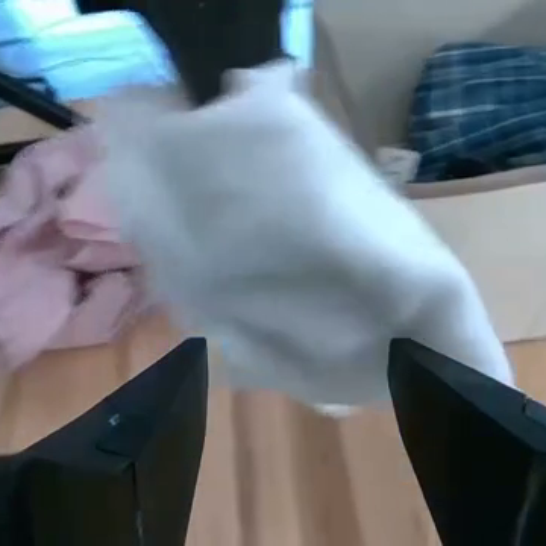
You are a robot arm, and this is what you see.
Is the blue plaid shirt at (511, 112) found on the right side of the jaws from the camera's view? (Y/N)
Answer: Y
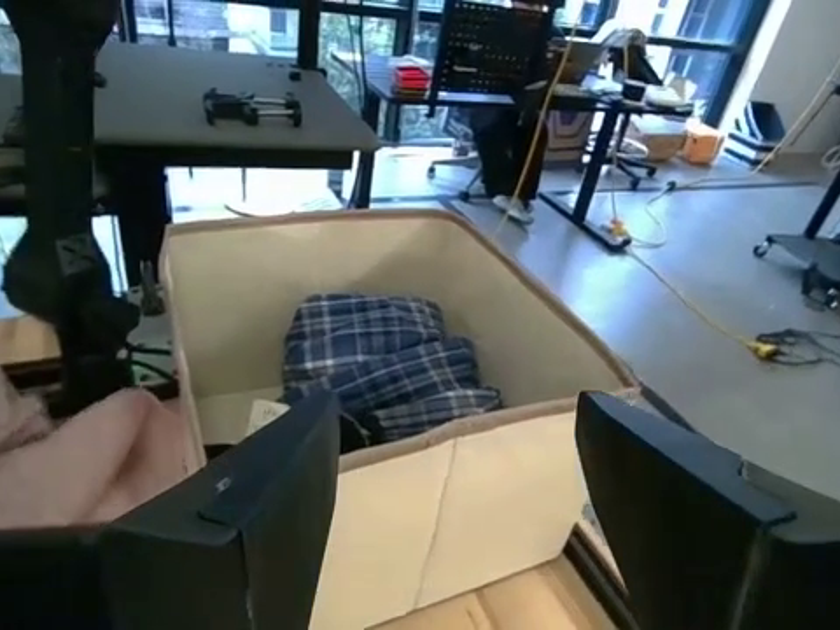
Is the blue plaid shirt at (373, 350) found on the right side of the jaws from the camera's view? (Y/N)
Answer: N
